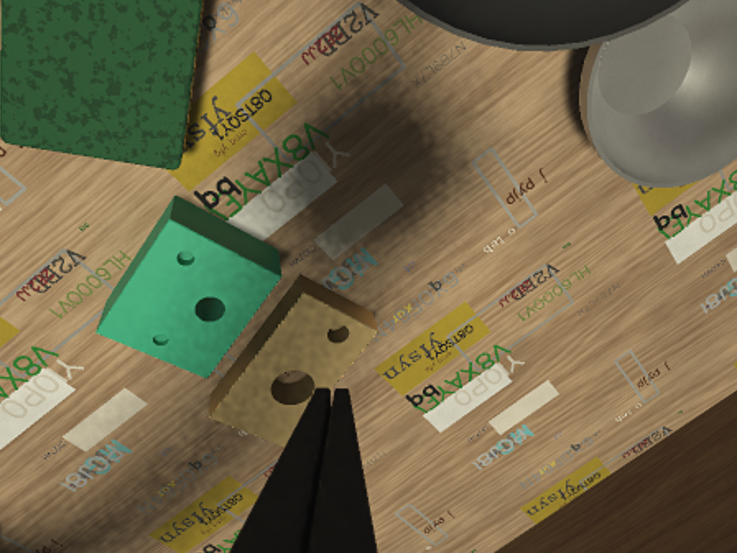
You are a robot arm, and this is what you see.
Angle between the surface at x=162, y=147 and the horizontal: 0 degrees
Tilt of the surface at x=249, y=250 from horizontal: 89 degrees
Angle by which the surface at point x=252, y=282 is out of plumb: 90 degrees
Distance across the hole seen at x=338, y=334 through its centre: 1.1cm
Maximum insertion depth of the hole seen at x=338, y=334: 1.2cm
